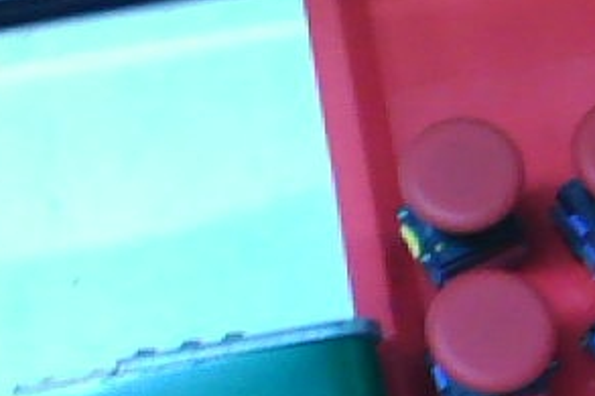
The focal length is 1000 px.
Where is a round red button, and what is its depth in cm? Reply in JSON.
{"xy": [488, 330], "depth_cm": 29.0}
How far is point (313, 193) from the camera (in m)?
0.392
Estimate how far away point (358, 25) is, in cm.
39.3
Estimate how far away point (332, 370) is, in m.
0.299
